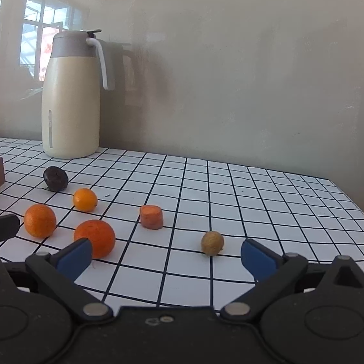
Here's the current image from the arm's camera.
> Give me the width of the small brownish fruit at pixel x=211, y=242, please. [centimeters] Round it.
Just about 3 centimeters.
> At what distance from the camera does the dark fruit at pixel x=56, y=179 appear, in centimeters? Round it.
It's roughly 34 centimeters from the lens.
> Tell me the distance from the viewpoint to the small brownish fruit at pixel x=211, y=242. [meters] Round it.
That's 0.25 meters.
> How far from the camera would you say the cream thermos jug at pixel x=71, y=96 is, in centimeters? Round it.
Looks like 43 centimeters.
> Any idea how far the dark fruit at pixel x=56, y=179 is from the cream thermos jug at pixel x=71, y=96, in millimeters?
Estimated: 188 millimeters.
